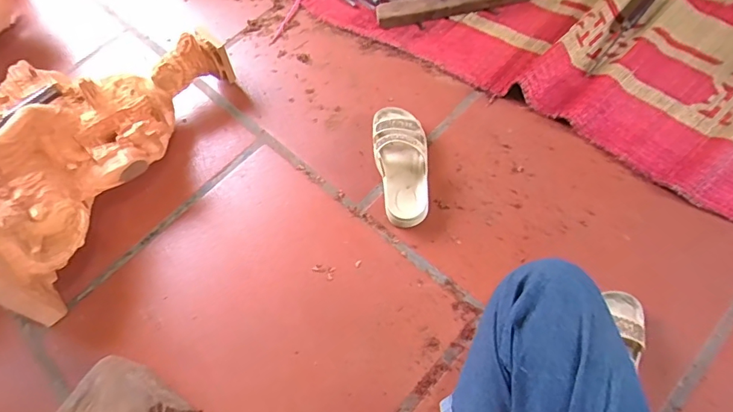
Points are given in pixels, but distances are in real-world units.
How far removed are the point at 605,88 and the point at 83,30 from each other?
3.845 feet

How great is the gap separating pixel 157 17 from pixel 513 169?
89.5 cm

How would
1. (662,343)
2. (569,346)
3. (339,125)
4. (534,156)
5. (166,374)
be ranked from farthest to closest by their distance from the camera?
1. (339,125)
2. (534,156)
3. (166,374)
4. (662,343)
5. (569,346)

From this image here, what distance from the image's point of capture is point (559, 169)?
2.487 feet

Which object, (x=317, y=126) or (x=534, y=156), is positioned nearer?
(x=534, y=156)

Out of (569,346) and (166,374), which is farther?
(166,374)

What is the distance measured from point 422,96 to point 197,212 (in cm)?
46.4

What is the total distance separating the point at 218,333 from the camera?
2.347 ft

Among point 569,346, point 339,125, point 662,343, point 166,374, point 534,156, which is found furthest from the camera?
point 339,125

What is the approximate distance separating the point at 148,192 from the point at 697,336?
2.955 feet

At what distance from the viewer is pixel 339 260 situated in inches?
29.36

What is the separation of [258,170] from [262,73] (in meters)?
0.24

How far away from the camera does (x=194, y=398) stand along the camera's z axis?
677mm

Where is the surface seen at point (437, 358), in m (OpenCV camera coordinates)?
(0.101, 0.217, 0.658)

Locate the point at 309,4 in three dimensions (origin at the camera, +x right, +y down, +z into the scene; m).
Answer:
(-0.126, -0.448, 1.030)

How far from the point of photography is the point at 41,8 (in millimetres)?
1174

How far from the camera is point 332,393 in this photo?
65.7cm

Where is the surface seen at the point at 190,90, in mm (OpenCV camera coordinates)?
(-365, -240, 960)

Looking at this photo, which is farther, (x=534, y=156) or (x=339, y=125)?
(x=339, y=125)

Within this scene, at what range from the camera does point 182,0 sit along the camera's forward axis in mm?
1101

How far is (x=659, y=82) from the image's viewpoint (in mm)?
784

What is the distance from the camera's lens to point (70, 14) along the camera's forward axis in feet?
3.79

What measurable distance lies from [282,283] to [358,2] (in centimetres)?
63.3
